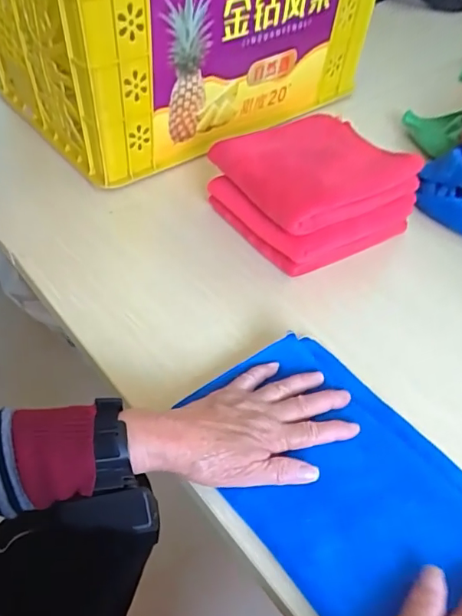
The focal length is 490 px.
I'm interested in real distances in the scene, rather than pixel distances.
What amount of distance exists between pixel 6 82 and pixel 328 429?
2.617 feet

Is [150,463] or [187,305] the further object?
[187,305]

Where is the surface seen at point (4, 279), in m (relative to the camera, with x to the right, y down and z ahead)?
(-0.664, -0.070, 1.406)

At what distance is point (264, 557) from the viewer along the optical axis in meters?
0.334

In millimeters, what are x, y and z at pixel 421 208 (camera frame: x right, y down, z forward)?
(224, -105, 676)

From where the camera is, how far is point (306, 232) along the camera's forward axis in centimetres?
54.2

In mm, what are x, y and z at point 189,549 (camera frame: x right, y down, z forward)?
(-85, 515, 940)

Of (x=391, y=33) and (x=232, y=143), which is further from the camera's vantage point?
(x=391, y=33)

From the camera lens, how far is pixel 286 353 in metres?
0.461

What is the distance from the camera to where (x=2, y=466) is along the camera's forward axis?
30.6 centimetres

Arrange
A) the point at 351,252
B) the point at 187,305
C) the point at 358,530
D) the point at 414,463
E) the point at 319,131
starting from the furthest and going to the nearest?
the point at 319,131, the point at 351,252, the point at 187,305, the point at 414,463, the point at 358,530

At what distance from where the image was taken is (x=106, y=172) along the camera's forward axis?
2.259 feet

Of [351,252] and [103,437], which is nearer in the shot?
[103,437]

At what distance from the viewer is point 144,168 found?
71.7cm

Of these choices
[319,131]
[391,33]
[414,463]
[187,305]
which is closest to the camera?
[414,463]

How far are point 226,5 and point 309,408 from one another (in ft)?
1.653

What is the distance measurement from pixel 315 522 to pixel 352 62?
78.7 cm

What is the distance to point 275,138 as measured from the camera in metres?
0.655

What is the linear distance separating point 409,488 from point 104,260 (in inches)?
16.64

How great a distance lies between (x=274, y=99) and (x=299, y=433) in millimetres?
590

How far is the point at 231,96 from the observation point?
29.67 inches

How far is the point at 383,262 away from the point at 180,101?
0.332m

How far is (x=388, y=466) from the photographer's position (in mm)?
391
